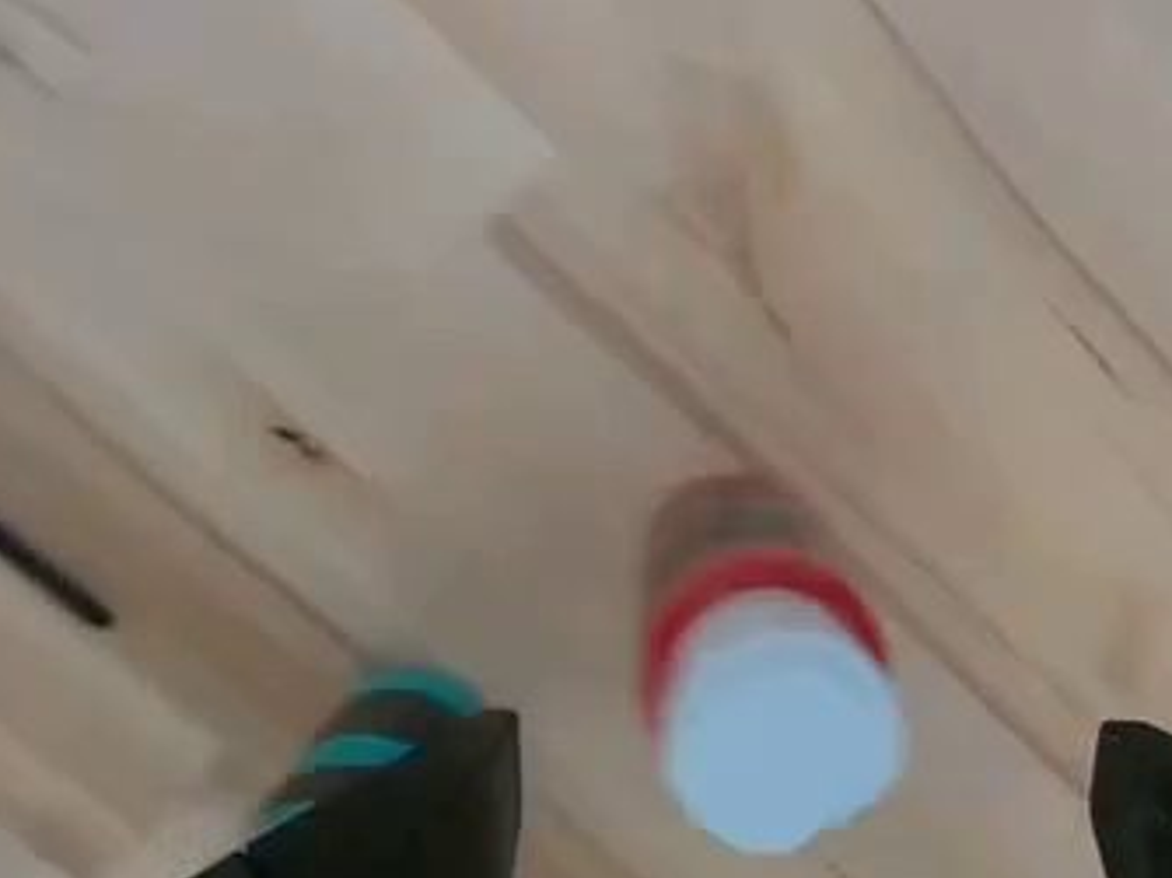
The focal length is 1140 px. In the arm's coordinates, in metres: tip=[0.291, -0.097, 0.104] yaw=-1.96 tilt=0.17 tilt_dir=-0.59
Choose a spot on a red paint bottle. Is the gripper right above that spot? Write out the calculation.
Red paint bottle: at (774, 683)
Going straight down, the gripper lands at: (801, 710)
Offset right in the image ≈ -0.002 m
Offset up in the image ≈ 0.003 m
Image right, in the arm's axes = (cos(yaw), sin(yaw)) = (cos(-1.96), sin(-1.96)) = (-0.379, -0.925)
Image up, in the arm's axes = (-sin(yaw), cos(yaw)) = (0.925, -0.379)
Move = offset right · image right + offset up · image up = -0.002 · (-0.379, -0.925) + 0.003 · (0.925, -0.379) = (0.004, 0.001) m
New position = tip + move = (0.291, -0.097) + (0.004, 0.001) = (0.295, -0.096) m
Distance to move = √(0.004² + 0.001²) = 0.004 m
Lined up (within 0.02 m)? 0.004 < 0.02, so yes
